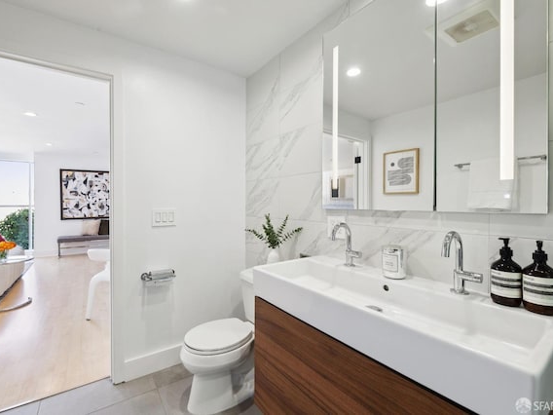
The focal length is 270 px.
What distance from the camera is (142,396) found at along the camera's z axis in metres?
1.70

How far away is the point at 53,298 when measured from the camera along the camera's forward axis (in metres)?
3.41

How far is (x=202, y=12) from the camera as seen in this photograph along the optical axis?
160 cm

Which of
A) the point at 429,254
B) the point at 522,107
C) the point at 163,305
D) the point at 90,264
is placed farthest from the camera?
the point at 90,264

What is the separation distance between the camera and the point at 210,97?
2.21 meters

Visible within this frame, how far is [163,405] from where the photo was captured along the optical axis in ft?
5.34

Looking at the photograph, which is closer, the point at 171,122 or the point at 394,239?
the point at 394,239

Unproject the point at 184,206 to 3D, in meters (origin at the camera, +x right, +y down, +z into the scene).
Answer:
(-0.73, -0.01, 2.11)

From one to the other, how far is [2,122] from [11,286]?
2.31 meters

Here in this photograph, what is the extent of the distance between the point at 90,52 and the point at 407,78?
75.2 inches

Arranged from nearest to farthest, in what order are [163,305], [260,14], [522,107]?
[522,107] → [260,14] → [163,305]

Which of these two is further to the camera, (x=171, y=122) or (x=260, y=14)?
(x=171, y=122)

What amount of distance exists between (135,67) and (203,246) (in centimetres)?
140

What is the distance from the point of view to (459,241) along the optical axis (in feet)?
3.30

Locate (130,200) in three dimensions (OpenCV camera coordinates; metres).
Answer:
(-1.02, -0.05, 1.87)

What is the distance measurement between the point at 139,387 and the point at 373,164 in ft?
6.74

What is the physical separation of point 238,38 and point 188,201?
122cm

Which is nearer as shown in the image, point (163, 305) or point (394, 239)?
point (394, 239)

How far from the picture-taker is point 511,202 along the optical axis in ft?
3.15

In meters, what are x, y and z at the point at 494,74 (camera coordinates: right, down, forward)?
(0.80, -0.49, 1.01)

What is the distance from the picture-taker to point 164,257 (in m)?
2.01

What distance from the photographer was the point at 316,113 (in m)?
1.72

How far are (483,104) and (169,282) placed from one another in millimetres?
2107
